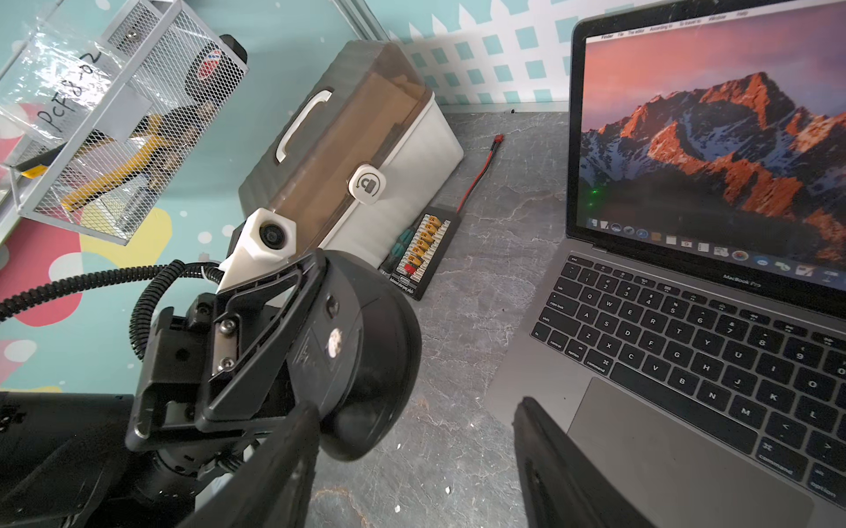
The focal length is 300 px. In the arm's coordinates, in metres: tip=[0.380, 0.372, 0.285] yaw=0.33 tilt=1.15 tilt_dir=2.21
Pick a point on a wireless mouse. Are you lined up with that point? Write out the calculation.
Wireless mouse: pixel (362, 347)
Going straight down, the gripper lands at: (573, 457)
Error right in the picture ≈ -0.008 m
Error up in the picture ≈ 0.020 m
Picture right, in the arm's axes = (cos(yaw), sin(yaw)) = (cos(0.33), sin(0.33)) = (0.946, 0.324)
Picture up, in the arm's axes = (-sin(yaw), cos(yaw)) = (-0.324, 0.946)
Move = error right × picture right + error up × picture up = -0.008 × (0.946, 0.324) + 0.020 × (-0.324, 0.946) = (-0.014, 0.016) m
New position = tip + move = (0.380, 0.372) + (-0.014, 0.016) = (0.366, 0.388) m
Length of the move = √((-0.014)² + 0.016²) = 0.021 m
Lined up (within 0.02 m)? 0.021 ≥ 0.02, so no
